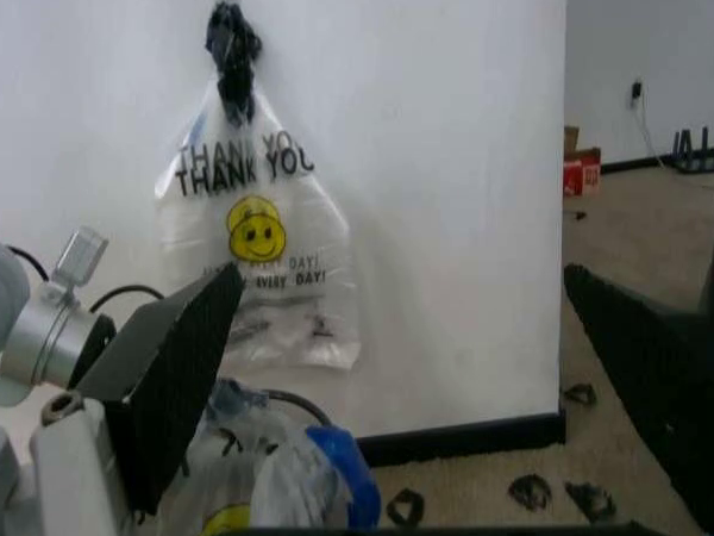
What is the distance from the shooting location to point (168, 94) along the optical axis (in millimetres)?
614

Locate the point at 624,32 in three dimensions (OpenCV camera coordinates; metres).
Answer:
(1.699, -1.121, 2.412)

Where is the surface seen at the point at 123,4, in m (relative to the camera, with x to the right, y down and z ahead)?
(-0.358, -0.302, 0.588)

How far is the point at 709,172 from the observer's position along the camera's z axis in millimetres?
2307

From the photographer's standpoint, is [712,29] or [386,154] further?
[712,29]

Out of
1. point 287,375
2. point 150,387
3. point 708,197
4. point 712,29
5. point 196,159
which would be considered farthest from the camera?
point 712,29

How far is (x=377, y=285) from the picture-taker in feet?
2.196

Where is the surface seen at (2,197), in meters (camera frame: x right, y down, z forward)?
(-0.600, -0.090, 0.654)

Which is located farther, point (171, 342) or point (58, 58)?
point (58, 58)

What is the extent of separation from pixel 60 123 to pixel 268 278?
38.7 centimetres

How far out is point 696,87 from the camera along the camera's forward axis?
7.984 feet

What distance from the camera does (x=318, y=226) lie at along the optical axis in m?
0.592

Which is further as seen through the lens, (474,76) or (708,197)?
(708,197)

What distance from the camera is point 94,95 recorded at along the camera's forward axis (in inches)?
24.27

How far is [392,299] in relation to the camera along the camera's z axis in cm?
67.5

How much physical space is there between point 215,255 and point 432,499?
1.576 ft

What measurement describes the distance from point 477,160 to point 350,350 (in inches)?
12.15

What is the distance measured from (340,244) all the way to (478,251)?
0.241 m

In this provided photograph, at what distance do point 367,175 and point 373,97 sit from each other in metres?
0.092

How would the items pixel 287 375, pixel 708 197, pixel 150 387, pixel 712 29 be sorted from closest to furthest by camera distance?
1. pixel 150 387
2. pixel 287 375
3. pixel 708 197
4. pixel 712 29

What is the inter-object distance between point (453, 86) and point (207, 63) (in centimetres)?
38.6

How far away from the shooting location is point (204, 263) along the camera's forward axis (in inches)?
24.43

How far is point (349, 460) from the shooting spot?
38.3 cm
